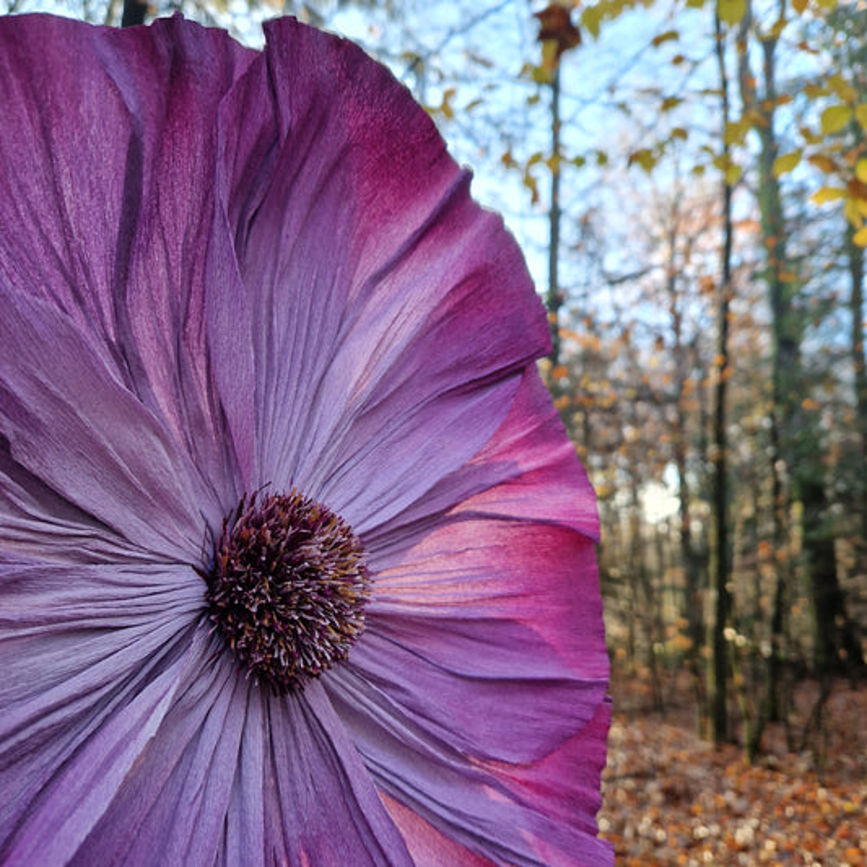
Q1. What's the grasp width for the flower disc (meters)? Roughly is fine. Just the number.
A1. 0.05

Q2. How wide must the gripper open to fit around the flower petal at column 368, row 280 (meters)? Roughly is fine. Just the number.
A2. 0.09

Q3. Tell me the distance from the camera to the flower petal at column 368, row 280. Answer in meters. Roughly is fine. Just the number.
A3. 0.38

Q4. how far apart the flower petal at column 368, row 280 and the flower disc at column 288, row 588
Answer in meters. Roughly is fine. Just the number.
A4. 0.11

